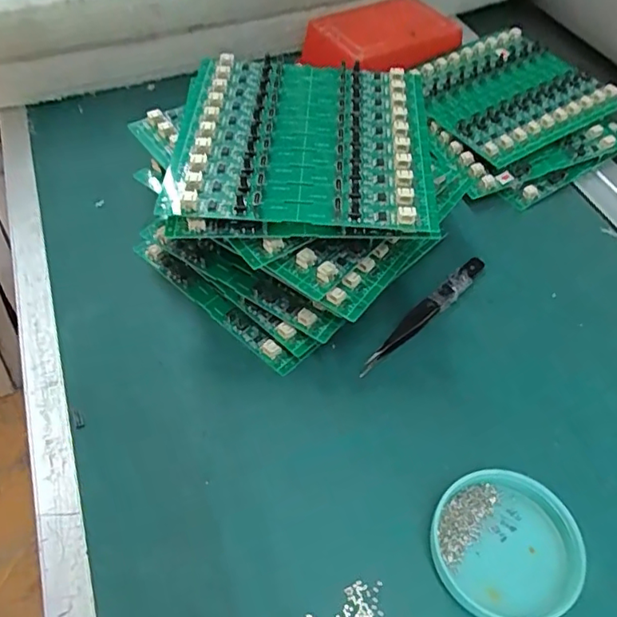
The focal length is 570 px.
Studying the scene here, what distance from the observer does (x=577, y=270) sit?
37.2 centimetres

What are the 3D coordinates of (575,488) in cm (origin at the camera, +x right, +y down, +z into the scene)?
(13.0, 8.8, 27.2)

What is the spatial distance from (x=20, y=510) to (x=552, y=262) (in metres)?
1.027

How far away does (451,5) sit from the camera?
579 mm

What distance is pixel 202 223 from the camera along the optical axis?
0.910 feet

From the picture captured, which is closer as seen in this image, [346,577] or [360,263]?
[346,577]

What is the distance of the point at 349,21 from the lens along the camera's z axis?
0.511m

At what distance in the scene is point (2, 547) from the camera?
3.216 ft

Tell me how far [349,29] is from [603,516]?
0.425 meters

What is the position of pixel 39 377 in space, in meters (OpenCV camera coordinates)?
(-0.144, 0.037, 0.306)

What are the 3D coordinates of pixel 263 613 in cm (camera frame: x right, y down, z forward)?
(-1.9, 12.9, 23.7)

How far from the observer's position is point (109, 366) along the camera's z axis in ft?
1.038

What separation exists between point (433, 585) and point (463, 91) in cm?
37.4

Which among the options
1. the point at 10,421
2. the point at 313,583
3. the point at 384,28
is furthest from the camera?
the point at 10,421

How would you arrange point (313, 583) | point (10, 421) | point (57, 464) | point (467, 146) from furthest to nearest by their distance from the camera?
point (10, 421)
point (467, 146)
point (57, 464)
point (313, 583)

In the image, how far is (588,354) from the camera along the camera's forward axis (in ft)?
1.074

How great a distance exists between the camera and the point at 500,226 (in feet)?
1.283

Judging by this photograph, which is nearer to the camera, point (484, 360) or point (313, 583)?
point (313, 583)

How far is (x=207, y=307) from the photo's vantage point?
33.9 centimetres

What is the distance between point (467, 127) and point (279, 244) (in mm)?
216

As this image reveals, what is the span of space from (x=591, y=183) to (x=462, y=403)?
22.5 cm

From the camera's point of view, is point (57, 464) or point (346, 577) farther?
point (57, 464)

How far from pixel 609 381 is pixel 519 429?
0.223ft
